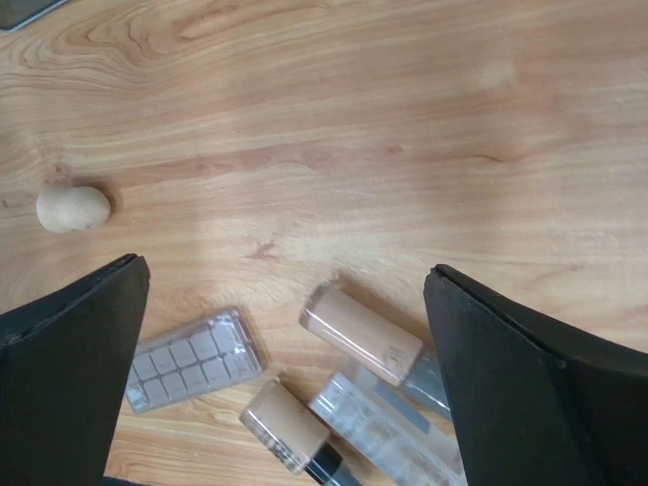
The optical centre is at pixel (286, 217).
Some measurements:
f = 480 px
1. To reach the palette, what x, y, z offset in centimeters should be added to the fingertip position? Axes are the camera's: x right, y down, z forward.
(-7.1, 8.9, 20.6)
